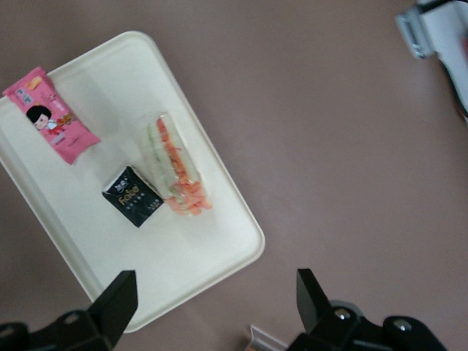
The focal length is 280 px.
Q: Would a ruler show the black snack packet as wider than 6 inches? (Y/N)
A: N
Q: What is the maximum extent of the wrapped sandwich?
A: 5.8 inches
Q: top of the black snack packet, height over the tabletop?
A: 1.3 inches
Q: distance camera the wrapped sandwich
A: 15.2 inches
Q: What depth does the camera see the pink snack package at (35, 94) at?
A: 14.1 inches
